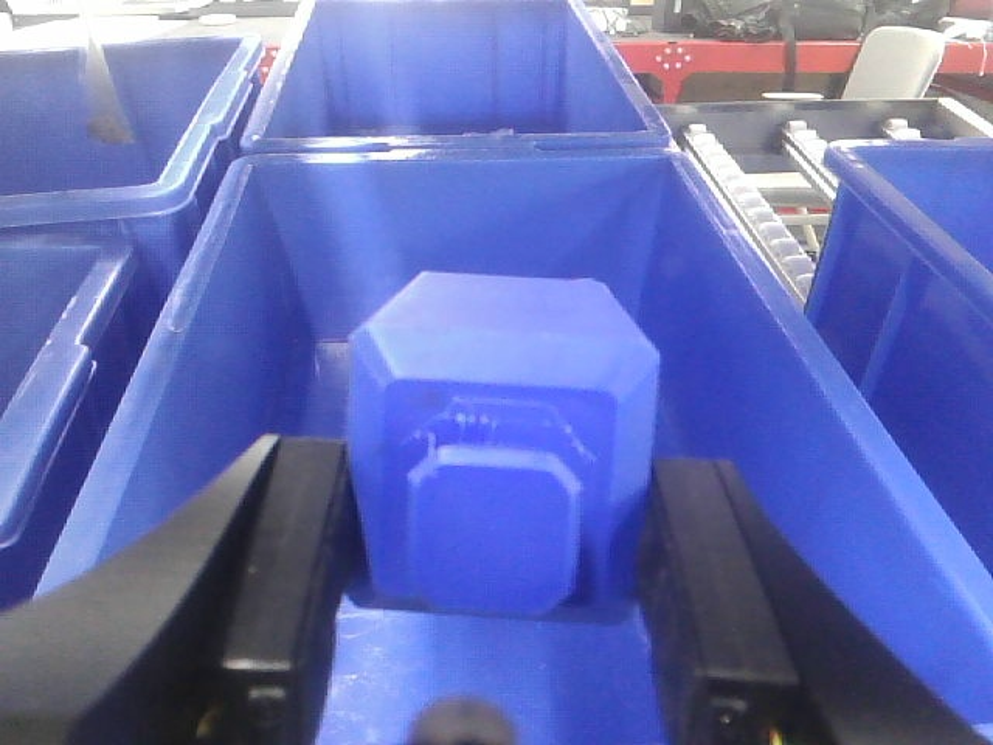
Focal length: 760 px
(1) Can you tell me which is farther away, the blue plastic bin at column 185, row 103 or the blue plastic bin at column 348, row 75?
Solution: the blue plastic bin at column 348, row 75
